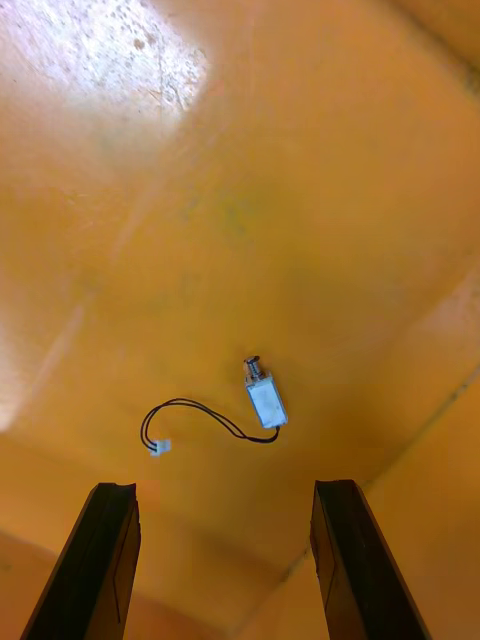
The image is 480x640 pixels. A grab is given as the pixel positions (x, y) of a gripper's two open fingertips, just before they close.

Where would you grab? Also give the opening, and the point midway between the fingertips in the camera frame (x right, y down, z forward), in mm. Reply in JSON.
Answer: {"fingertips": [[225, 403], [301, 375]], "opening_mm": 34, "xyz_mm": [14, 33, 164]}

